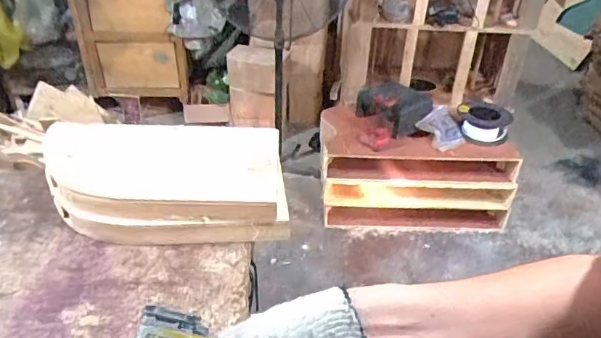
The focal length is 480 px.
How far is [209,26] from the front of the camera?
8.161ft

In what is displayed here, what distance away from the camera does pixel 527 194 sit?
2.097m

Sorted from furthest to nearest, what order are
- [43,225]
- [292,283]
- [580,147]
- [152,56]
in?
[152,56] > [580,147] > [292,283] > [43,225]

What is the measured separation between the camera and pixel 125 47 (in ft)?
8.529

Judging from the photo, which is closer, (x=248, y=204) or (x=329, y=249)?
(x=248, y=204)

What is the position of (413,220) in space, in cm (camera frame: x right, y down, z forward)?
(46.6, 21.1, 196.8)

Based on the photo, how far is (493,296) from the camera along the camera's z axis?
379 millimetres

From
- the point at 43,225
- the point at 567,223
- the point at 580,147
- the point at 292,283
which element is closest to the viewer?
the point at 43,225

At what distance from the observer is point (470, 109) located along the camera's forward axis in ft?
6.090

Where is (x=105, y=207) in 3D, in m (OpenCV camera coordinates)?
(-0.334, 0.065, 0.816)

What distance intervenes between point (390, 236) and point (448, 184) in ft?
1.035

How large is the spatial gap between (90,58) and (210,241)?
2.194m

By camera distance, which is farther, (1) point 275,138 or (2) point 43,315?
(1) point 275,138

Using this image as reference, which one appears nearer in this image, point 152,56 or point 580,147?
point 580,147

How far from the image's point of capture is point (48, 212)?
0.933 metres

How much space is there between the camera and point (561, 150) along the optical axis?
233.0cm

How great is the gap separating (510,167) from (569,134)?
815 mm

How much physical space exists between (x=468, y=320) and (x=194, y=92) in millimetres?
2262

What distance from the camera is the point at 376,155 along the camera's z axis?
1.861 metres

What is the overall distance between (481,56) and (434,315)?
1.905 m

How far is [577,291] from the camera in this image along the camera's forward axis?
0.371 meters

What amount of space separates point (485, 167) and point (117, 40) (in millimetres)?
1951

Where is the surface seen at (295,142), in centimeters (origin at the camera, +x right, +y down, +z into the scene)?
(-2.5, -14.0, 251.6)
